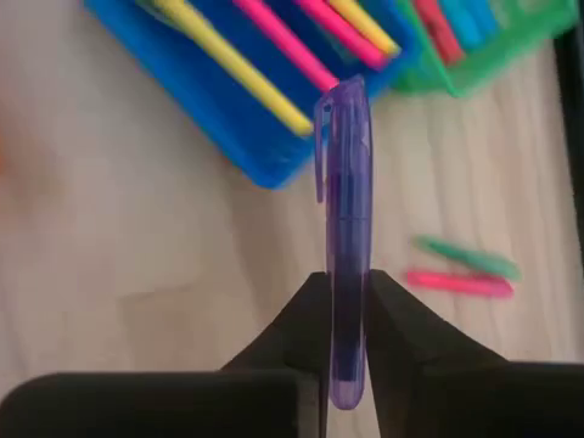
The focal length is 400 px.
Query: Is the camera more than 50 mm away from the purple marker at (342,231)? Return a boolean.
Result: true
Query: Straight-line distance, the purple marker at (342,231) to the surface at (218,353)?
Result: ~15.1 cm
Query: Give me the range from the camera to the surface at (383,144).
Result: ~25.4 cm
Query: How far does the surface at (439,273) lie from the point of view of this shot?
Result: ~26.6 cm
